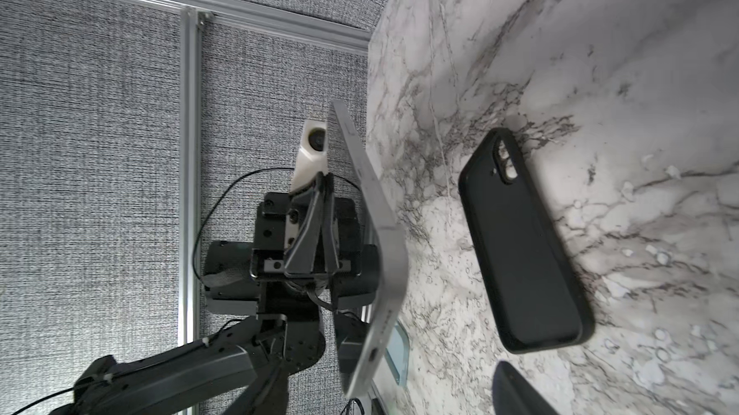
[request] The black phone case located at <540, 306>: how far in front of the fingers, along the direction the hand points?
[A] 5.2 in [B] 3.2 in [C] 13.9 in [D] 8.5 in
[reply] [B] 3.2 in
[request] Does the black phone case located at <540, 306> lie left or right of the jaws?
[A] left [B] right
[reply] [B] right
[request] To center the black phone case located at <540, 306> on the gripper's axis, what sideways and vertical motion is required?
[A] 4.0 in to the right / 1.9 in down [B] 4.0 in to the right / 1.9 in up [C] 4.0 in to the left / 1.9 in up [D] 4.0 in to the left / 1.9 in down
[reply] [A] 4.0 in to the right / 1.9 in down
